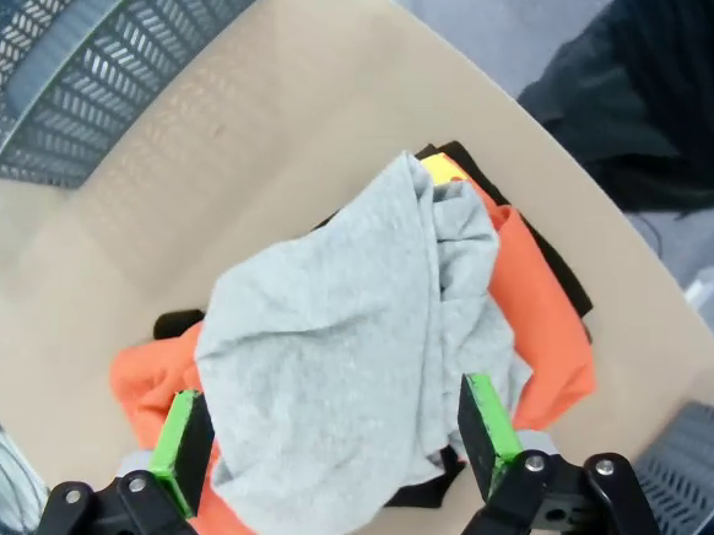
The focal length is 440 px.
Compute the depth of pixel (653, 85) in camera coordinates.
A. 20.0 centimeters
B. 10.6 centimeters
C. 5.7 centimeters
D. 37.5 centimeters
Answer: D
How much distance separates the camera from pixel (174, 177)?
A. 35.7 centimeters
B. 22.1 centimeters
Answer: A
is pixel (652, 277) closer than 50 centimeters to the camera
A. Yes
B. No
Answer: A
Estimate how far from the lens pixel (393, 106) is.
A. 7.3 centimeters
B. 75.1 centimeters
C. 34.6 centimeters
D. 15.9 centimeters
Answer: C
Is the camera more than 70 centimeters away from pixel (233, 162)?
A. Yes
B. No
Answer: B
